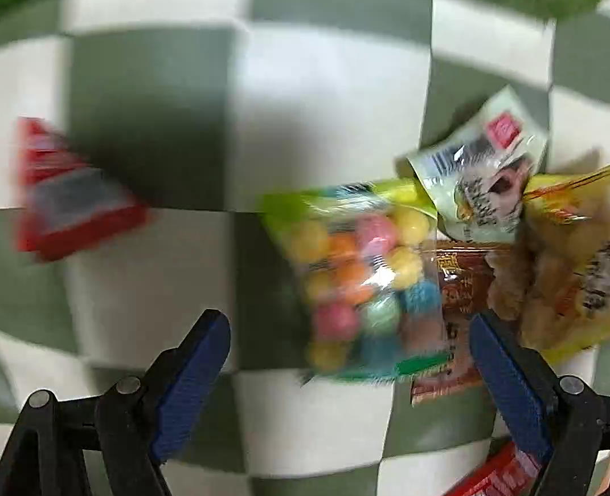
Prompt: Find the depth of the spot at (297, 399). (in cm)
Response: Depth: 15.6 cm.

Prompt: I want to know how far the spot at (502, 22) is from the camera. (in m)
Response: Roughly 0.118 m from the viewpoint.

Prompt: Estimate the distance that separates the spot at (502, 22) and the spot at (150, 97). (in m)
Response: My estimate is 0.159 m.

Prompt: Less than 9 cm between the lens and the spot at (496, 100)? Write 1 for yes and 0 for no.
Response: 0

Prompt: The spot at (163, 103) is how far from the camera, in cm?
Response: That's 11.7 cm.

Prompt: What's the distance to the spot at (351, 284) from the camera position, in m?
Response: The spot at (351, 284) sits about 0.139 m away.

